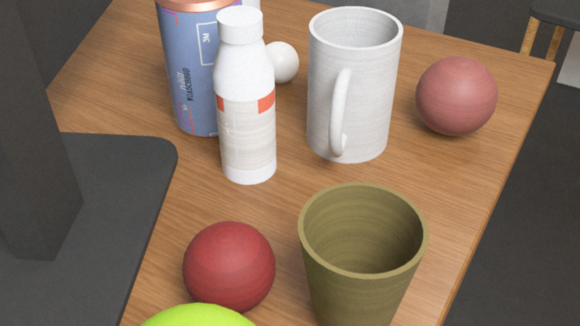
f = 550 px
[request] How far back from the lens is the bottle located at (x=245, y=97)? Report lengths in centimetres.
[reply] 37.6 centimetres.
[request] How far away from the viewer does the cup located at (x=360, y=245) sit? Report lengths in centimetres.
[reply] 34.0 centimetres.
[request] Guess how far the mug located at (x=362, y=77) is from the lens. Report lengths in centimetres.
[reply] 39.4 centimetres.
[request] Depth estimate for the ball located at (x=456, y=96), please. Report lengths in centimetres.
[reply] 43.0 centimetres.
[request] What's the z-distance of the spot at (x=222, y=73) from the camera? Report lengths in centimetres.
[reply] 37.1 centimetres.
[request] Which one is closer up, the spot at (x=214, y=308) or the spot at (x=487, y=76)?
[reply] The spot at (x=214, y=308).
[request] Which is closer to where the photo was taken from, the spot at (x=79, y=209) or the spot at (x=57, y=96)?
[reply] The spot at (x=79, y=209).
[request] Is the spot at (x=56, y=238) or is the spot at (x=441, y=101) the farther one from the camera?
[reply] The spot at (x=441, y=101).
